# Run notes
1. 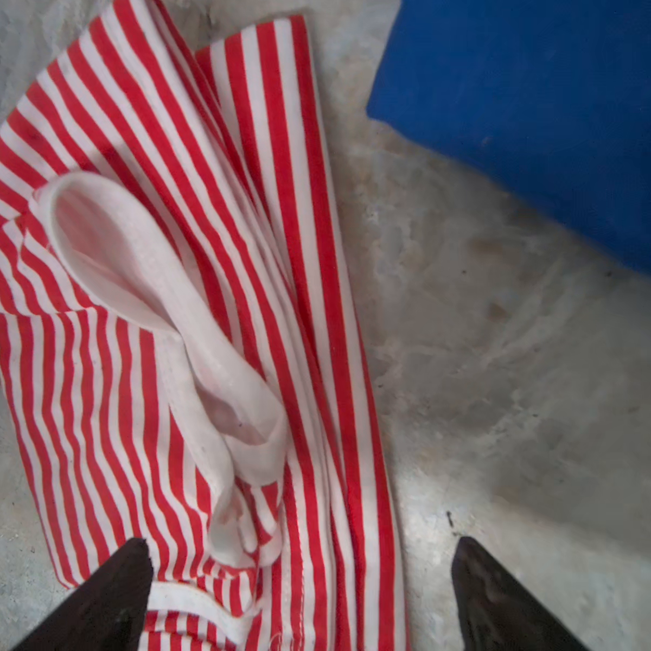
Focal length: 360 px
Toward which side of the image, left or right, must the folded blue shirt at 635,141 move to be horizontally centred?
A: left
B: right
A: left
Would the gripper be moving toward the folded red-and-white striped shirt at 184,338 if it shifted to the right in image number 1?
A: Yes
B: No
B: No
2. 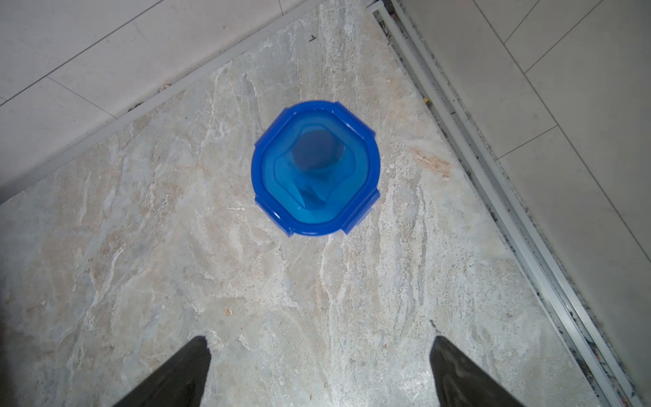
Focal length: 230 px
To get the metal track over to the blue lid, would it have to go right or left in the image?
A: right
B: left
B: left
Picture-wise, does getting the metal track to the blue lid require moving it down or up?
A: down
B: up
B: up
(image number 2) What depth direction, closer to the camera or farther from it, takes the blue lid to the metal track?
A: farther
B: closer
A: farther
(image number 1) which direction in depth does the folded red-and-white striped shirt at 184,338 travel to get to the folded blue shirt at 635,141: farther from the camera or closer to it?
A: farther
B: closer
B: closer
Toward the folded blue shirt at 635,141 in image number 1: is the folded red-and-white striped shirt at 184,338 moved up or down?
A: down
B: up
B: up
